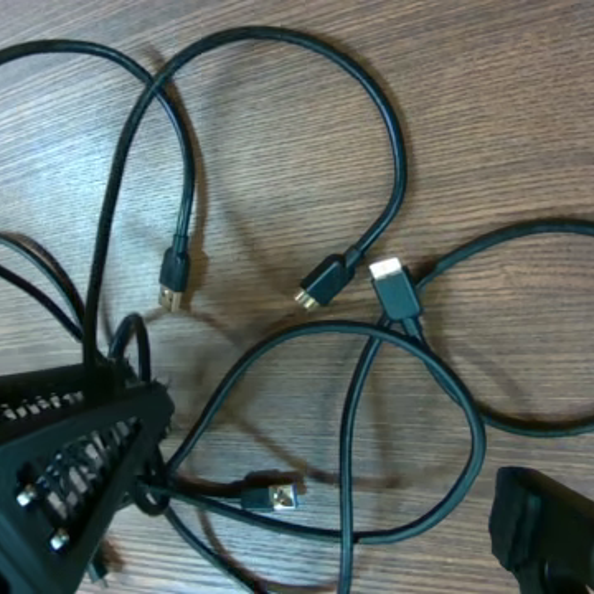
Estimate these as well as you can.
With respect to the fingers, the gold-tipped plug at <279, 492> is located on the right.
In the gripper's forward direction, the gap from the tips to the gold-tipped plug at <279, 492> measures 13 centimeters.
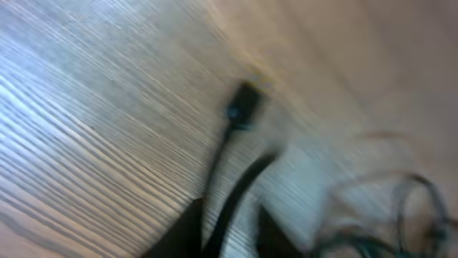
With respect to the fingers, the plug at <243, 108> is located on the right.
In the gripper's forward direction, the gap from the tips to the plug at <243, 108> measures 12 centimeters.
